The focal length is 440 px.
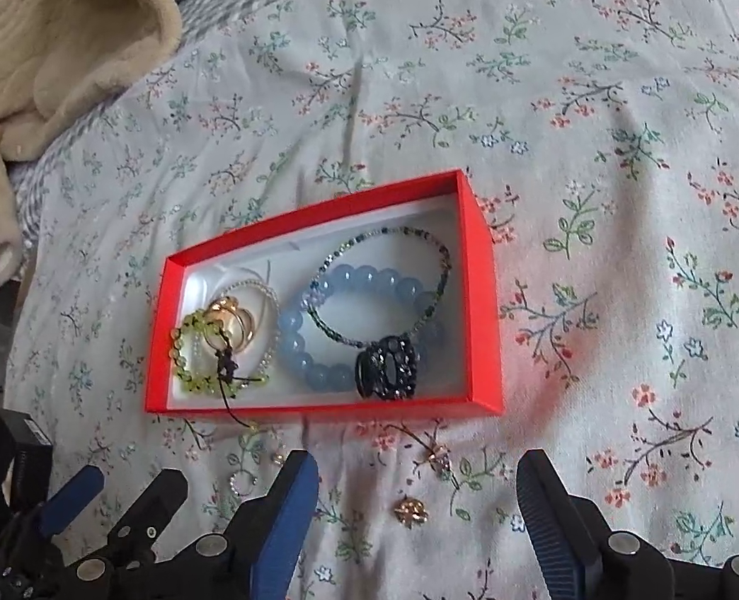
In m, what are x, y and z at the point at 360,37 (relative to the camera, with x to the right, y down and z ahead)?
(-0.014, -0.233, 0.336)

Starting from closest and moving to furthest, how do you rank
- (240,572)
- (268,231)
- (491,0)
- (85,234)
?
1. (240,572)
2. (268,231)
3. (491,0)
4. (85,234)

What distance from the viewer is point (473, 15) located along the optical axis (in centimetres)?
29.9

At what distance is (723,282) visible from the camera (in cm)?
15.6

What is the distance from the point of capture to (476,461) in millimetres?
178

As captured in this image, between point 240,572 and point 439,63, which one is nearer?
point 240,572

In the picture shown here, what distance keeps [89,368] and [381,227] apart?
30.6cm

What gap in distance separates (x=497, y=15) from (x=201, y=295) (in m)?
0.308

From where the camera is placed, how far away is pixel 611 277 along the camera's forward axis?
0.181m

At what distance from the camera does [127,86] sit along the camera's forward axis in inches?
16.55

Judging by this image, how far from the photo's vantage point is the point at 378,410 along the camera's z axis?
0.526ft

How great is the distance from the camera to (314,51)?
34.9 centimetres

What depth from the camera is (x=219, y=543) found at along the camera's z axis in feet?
0.242

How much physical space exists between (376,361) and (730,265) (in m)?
0.175

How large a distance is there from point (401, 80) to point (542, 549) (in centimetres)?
31.6

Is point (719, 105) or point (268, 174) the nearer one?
point (719, 105)

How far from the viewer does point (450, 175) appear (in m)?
0.170

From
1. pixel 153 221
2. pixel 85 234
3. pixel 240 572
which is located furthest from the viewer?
pixel 85 234

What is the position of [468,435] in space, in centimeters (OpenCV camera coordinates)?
(4.4, 6.1, 18.5)

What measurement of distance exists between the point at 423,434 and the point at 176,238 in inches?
10.28

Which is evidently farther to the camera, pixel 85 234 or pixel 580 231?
pixel 85 234

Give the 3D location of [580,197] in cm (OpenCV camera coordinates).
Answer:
(10.7, -5.6, 20.3)

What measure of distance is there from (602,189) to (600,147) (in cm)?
2.9
